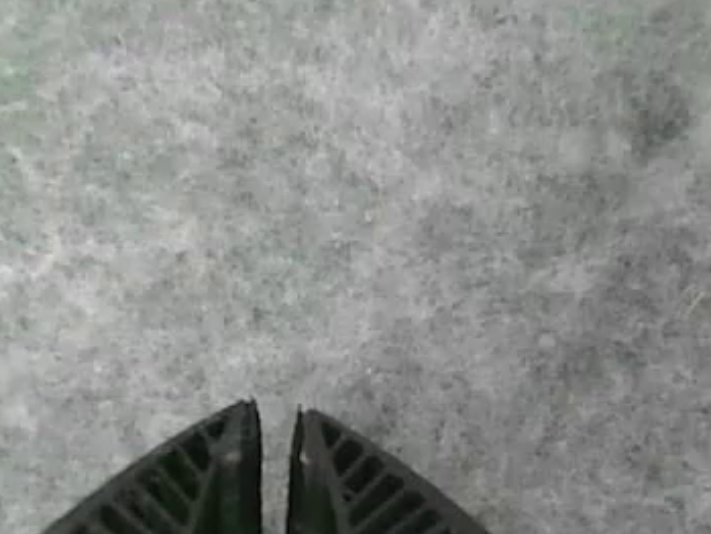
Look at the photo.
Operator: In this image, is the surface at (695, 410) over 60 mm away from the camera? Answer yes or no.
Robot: Yes.
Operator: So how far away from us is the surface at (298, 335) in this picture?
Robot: About 136 mm.
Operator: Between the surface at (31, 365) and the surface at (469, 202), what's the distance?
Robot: About 69 mm.
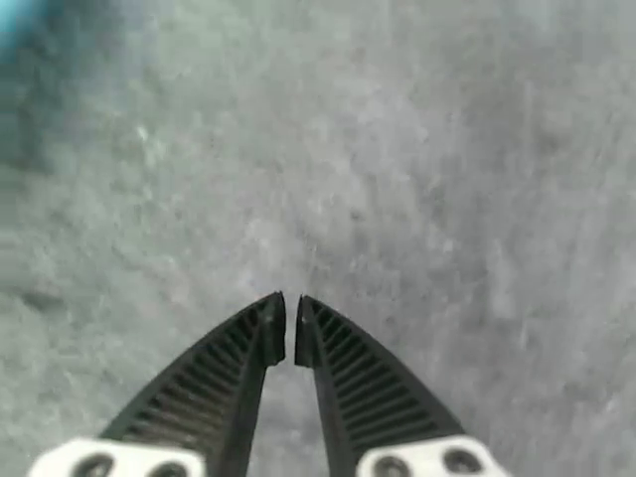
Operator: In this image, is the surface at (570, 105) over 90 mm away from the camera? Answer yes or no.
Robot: Yes.
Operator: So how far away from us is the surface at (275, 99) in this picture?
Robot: About 153 mm.
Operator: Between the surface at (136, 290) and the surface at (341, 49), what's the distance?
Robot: About 107 mm.
